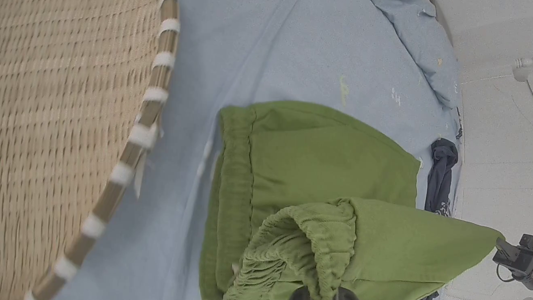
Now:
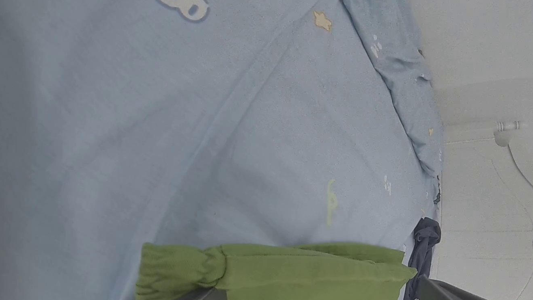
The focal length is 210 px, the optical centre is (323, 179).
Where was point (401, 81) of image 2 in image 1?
[402, 15]
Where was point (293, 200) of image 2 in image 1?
[316, 79]
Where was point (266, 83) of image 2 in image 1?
[292, 11]
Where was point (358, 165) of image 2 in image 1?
[365, 72]
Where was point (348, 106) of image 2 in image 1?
[352, 30]
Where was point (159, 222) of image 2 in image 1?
[243, 69]
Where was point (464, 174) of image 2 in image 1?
[484, 110]
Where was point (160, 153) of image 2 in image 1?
[242, 38]
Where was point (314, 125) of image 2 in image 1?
[326, 38]
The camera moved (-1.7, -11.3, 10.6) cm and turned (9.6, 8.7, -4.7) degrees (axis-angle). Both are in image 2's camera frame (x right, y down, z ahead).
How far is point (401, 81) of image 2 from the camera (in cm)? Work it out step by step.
In image 1: (402, 15)
Lens distortion: too large to triangulate
Depth by eye: about 45.1 cm
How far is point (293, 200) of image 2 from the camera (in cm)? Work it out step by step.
In image 1: (316, 79)
Lens distortion: too large to triangulate
Depth by eye: about 18.8 cm
